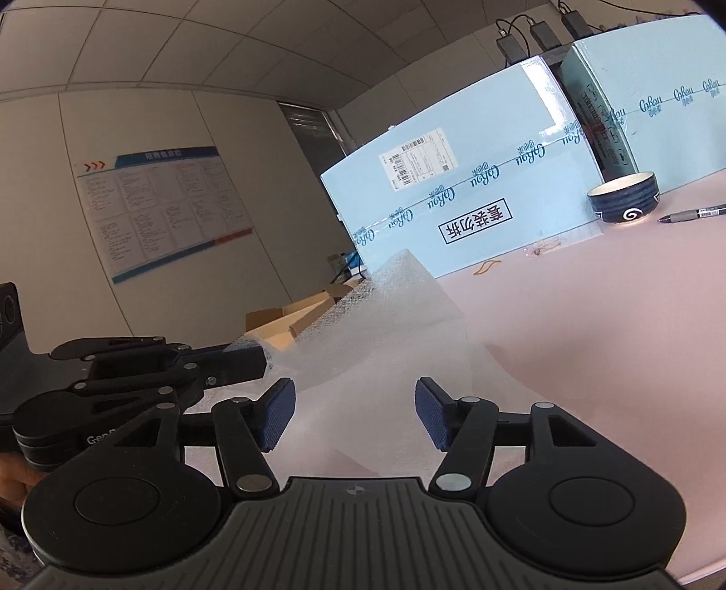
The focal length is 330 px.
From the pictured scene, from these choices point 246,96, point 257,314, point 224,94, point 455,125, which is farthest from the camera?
point 246,96

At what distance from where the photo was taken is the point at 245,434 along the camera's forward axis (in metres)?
0.077

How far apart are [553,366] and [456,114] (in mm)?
454

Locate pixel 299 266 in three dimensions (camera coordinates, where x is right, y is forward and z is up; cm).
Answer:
(-43.1, 272.5, 30.2)

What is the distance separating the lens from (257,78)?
257.1 centimetres

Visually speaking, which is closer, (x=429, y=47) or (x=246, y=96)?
(x=246, y=96)

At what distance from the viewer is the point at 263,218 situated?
252.9 centimetres

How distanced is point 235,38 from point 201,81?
0.514 meters

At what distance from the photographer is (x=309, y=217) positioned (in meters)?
3.046

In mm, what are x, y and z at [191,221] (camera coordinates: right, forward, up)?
(-1034, 1961, 527)

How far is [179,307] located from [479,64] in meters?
4.165

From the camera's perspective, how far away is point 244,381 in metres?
0.193

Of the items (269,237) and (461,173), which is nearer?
(461,173)

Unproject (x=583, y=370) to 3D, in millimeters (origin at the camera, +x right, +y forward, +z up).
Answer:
(141, 168, -40)

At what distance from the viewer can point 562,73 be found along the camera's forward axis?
0.446 metres

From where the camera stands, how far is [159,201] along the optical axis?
5.846 ft

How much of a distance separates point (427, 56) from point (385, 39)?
986mm

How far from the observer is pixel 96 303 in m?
1.340

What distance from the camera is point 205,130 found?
2237 millimetres

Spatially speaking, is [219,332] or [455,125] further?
[219,332]

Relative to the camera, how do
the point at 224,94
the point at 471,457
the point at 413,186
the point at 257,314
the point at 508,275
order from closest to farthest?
the point at 471,457, the point at 508,275, the point at 413,186, the point at 257,314, the point at 224,94

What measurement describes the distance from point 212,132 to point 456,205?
8.165 ft

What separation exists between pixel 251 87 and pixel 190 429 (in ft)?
11.383
